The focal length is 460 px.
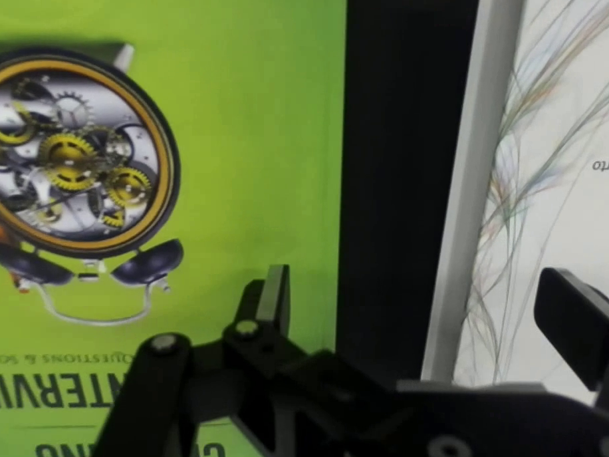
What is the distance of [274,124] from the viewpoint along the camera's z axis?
14.7 centimetres

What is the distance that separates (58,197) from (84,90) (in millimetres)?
36

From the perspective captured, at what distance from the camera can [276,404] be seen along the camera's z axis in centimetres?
9.7

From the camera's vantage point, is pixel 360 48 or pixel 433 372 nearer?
pixel 360 48

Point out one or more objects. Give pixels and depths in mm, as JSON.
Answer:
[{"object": "white book", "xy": [601, 129], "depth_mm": 167}]

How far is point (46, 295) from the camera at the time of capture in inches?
6.45

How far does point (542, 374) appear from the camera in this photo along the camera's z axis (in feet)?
0.703

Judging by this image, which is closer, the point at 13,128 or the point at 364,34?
the point at 13,128

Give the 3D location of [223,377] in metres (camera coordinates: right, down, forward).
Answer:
(-0.019, 0.035, 0.109)

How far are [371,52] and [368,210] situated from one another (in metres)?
0.070

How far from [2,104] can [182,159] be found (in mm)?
53

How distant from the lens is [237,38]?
0.135 m

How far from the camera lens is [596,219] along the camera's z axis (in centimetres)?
18.3

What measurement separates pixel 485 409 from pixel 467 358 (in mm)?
131

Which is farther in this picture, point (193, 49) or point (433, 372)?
point (433, 372)

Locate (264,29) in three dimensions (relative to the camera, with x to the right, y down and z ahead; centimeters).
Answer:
(-1.2, -5.9, 13.5)

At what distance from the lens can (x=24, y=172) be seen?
0.476ft

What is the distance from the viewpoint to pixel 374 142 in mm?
200
